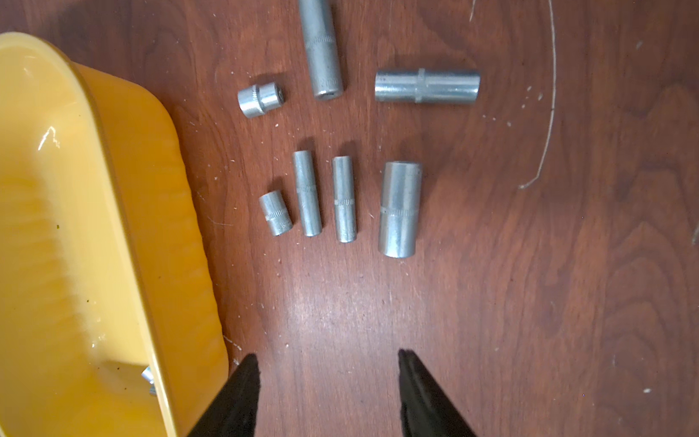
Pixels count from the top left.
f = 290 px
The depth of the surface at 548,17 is 0.129 m.
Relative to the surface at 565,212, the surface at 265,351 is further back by 0.059 m.
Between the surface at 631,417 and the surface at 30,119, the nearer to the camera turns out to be the surface at 631,417.
